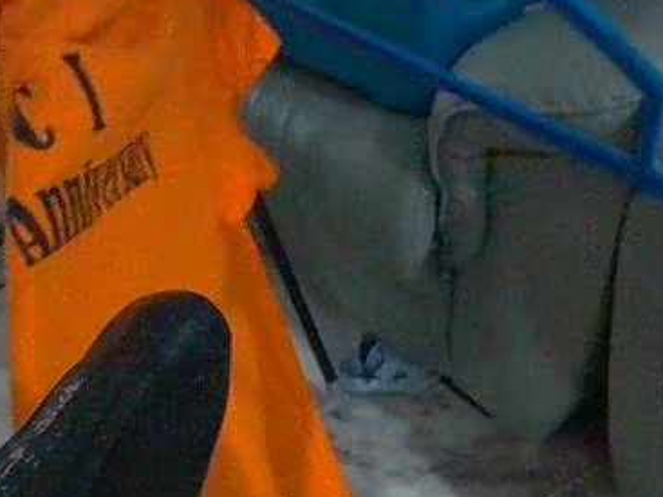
Measure how much further back the point at (497, 284) is relative to the point at (566, 76). Tell me briefly. About 20.3 centimetres further away.
how far away is the point at (378, 299) from the point at (389, 440)
Tell me briefly. Approximately 21.0 centimetres.
Which is closest to the camera between the point at (466, 241) and the point at (389, 440)? Answer in a sentence. It looks like the point at (466, 241) is nearer.
Which is the closer of the two, the point at (96, 356) or the point at (378, 299)? Tell me briefly. the point at (96, 356)
In this photo, does the point at (427, 58) lie less than 200 centimetres from the point the shot was taken from? True or false? true
Estimate, in the real 3D scene, the distance from the point at (497, 284) to the point at (96, 356). Tell me briefly. Just about 76.0 centimetres.
